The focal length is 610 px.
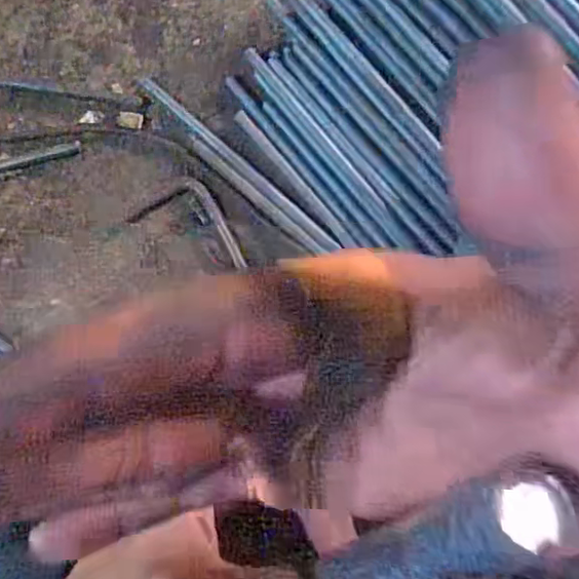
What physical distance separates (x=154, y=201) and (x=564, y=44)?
1.594ft

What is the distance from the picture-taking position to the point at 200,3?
754 mm

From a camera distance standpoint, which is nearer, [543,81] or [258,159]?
[543,81]

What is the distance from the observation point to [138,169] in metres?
0.765

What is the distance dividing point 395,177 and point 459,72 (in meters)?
0.133

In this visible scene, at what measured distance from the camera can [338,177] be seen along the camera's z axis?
29.32 inches

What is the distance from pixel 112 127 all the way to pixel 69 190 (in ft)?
0.336

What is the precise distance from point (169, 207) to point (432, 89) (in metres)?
0.343

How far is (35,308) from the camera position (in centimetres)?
79.5

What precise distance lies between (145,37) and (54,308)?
1.257 ft

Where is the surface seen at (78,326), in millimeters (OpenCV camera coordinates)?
(-288, 50, 804)

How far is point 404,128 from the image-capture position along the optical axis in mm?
717

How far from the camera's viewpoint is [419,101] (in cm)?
71.0

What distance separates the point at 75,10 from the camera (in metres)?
0.749

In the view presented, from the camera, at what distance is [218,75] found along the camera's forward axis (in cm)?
74.9

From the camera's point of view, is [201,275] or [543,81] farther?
[201,275]

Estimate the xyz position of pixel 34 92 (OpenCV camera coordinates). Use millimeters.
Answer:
(-341, -264, 752)

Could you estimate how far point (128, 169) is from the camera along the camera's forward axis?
764 mm

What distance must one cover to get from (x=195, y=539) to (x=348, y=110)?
1.936 ft

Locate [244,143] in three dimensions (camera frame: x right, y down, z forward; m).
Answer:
(-0.058, -0.186, 0.760)
